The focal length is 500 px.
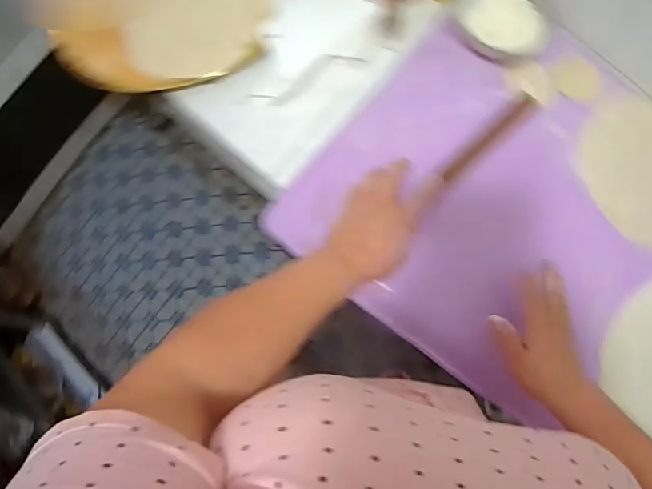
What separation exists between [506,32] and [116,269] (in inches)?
49.51

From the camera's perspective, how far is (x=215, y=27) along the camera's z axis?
0.623 metres

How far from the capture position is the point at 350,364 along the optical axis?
131.7cm

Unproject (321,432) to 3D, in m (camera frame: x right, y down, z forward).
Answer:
(-0.004, 0.097, 0.241)

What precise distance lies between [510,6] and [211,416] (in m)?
0.645

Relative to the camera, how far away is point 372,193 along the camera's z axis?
20.05 inches

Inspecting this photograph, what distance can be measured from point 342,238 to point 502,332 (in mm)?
189

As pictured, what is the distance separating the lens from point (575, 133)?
60.4 cm

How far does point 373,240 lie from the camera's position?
1.586 feet

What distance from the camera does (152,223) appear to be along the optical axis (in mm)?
1437

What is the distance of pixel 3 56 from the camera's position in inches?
54.10

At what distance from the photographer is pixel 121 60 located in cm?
65.2

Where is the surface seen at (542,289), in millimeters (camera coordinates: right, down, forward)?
(236, 54, 507)

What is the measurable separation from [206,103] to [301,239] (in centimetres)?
23.1

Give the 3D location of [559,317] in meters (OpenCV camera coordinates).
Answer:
(0.248, 0.084, 0.488)

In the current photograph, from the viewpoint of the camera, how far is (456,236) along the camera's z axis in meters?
0.601

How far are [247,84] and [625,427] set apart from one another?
60.1 cm
